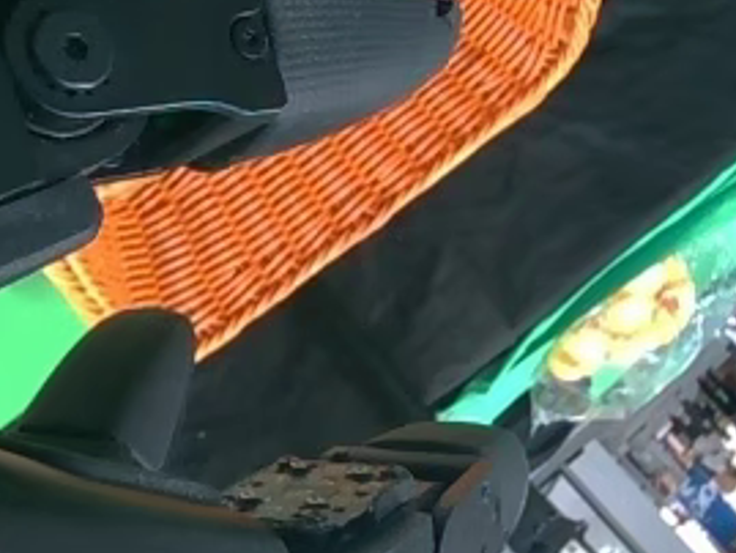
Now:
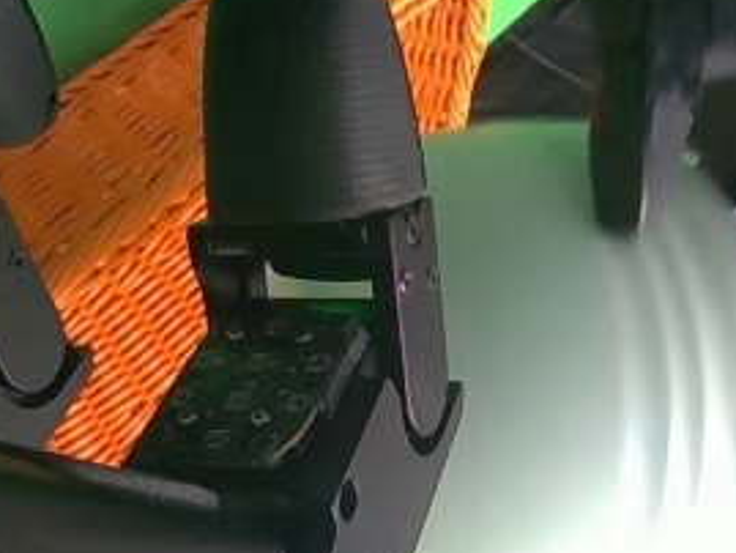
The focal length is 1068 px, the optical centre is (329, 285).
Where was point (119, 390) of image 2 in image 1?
[224, 248]
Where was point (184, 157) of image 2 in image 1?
hidden
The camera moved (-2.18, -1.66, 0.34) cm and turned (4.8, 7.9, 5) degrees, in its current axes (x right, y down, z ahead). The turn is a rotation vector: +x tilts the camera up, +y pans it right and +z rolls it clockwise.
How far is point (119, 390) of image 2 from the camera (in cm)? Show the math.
Same point in image 1: (224, 248)
Lens distortion: small
Without the rotation = (224, 248) rotated by (-4.8, -7.9, -5) degrees = (73, 354)
Disparity in x = 73 - 119 = -46 px
Pixels from centre = 73 - 329 = -256 px
Depth = (focal length × move right - pixels from centre × move ahead) / disparity = (1068 × (-2.18) - (-256) × 0.34) / (-46) = (-2328.24 - (-87.04)) / (-46) = -2241.2 / (-46) = 48.7 cm
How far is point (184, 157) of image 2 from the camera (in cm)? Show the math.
Same point in image 1: hidden, so can't triangulate
Depth ≈ 37.0 cm
